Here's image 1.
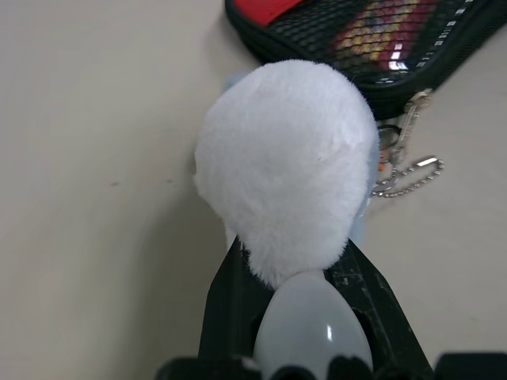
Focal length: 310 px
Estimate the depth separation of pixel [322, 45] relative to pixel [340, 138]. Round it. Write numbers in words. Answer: Seven centimetres.
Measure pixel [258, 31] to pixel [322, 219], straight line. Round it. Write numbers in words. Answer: Twelve centimetres.
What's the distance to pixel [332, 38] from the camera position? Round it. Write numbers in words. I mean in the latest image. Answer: Fourteen centimetres.
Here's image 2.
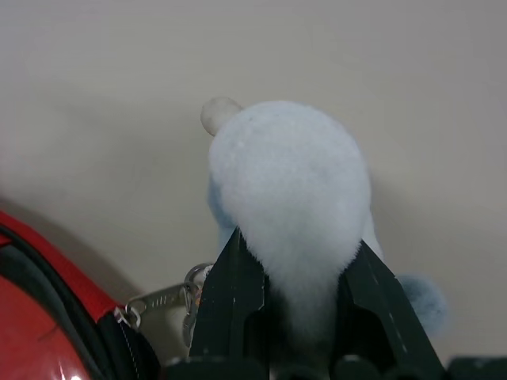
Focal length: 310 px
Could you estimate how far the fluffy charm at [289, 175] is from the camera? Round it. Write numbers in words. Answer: Six centimetres.
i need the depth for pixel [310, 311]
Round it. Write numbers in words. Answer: Six centimetres.
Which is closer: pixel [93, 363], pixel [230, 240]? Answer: Pixel [230, 240].
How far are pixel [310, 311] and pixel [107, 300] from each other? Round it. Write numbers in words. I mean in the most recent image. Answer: Nine centimetres.
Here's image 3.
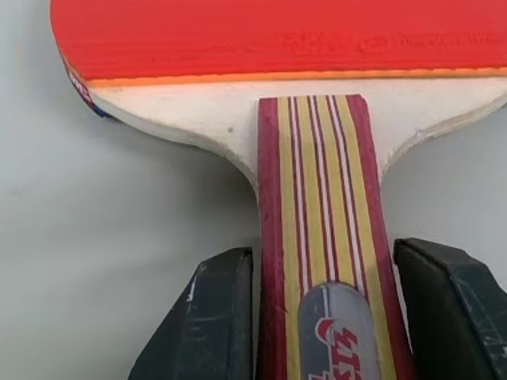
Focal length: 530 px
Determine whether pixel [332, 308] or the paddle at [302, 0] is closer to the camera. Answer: Pixel [332, 308].
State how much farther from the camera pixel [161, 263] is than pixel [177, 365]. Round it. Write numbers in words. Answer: Five centimetres.
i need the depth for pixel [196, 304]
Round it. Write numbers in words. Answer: Seven centimetres.
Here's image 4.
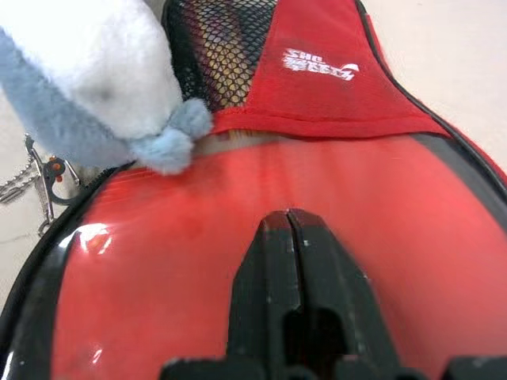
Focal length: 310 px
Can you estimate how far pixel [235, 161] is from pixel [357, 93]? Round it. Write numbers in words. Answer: Six centimetres.
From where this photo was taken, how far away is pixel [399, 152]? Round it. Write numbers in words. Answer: Twelve centimetres.
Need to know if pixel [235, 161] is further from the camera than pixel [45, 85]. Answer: Yes.
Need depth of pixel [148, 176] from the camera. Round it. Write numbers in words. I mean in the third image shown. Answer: Thirteen centimetres.
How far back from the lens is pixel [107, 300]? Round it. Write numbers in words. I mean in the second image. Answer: Twelve centimetres.
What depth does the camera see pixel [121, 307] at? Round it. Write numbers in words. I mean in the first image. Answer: Twelve centimetres.
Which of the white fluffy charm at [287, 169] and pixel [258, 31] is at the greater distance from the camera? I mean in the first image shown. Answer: Pixel [258, 31].
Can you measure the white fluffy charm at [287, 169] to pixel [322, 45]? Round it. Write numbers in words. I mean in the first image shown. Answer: Ten centimetres.
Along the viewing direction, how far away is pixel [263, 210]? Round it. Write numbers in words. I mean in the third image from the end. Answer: Six centimetres.
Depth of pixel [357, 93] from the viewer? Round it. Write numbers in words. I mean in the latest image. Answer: Thirteen centimetres.
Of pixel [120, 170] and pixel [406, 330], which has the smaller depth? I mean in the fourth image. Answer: Pixel [406, 330].
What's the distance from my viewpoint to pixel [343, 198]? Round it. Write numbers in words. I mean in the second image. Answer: Seven centimetres.
